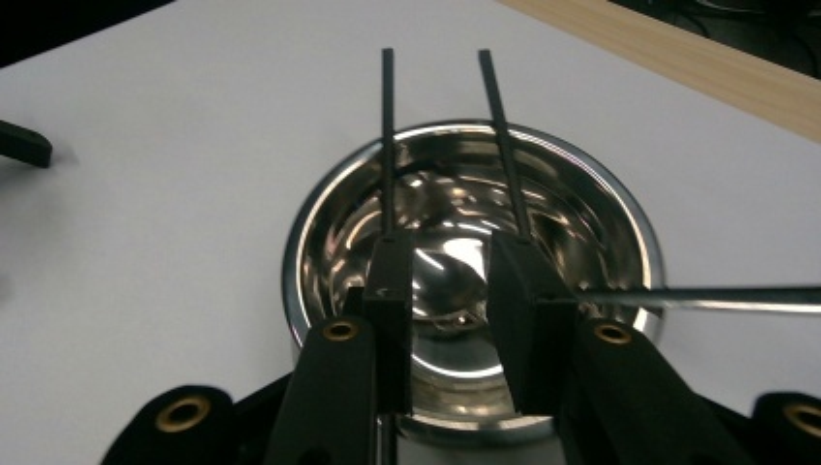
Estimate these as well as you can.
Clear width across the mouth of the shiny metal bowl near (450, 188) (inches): 4.9
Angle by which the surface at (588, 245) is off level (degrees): 62
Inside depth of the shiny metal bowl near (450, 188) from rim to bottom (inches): 1.5
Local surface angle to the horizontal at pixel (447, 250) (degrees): 3
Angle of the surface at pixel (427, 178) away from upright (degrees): 41
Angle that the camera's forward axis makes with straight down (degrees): 34
